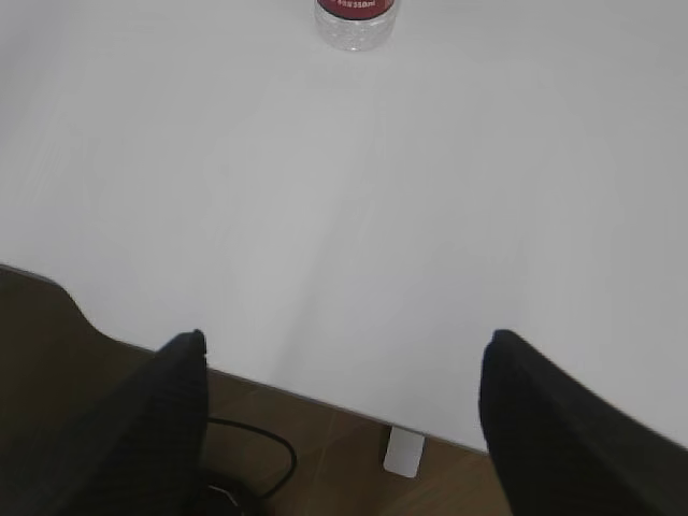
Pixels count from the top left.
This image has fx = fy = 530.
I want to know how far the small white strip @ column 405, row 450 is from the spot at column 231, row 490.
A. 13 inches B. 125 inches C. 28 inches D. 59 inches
A

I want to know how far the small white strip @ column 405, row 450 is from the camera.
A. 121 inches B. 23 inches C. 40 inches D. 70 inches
C

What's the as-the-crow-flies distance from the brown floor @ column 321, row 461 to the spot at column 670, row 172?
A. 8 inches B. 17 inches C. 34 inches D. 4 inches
C

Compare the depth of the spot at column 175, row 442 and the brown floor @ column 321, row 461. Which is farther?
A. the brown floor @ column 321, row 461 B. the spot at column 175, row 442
A

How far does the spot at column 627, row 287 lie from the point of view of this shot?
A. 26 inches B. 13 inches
B

